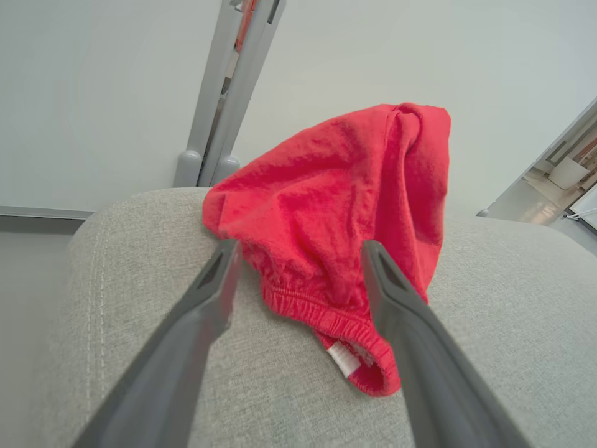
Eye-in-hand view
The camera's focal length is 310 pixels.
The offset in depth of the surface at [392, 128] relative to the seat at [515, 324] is -108 mm.
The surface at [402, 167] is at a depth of 185 mm.
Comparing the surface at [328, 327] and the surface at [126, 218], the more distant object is the surface at [126, 218].
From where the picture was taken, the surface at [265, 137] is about 573 mm away.
